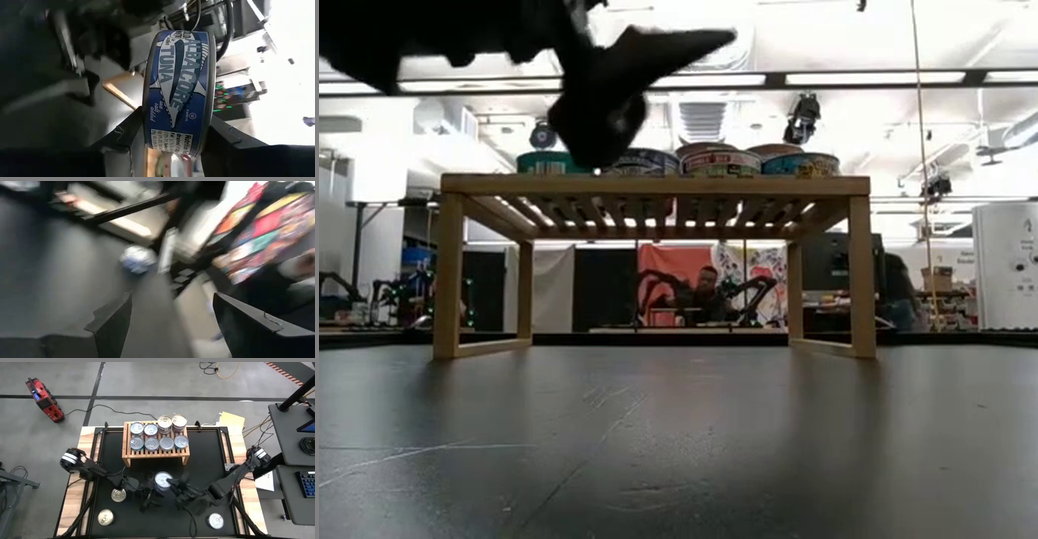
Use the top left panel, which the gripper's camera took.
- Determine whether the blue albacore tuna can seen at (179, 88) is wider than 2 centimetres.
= Yep
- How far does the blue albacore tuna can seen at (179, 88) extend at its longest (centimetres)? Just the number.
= 7.1
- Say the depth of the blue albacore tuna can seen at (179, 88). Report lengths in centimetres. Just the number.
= 7.9
